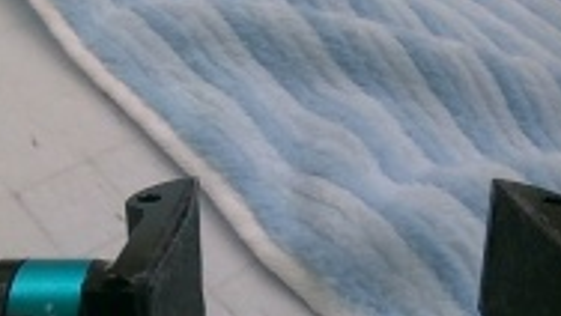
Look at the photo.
nearest to cam (the spot at pixel (544,314)|the spot at pixel (449,251)): The spot at pixel (544,314).
the spot at pixel (302,177)-the spot at pixel (529,64) closer to camera: The spot at pixel (302,177).
the spot at pixel (58,237)–the spot at pixel (302,177) distance: 63 millimetres.
depth at the spot at pixel (177,4): 211 millimetres.
lens-to-spot at pixel (246,287) distance: 144 millimetres.
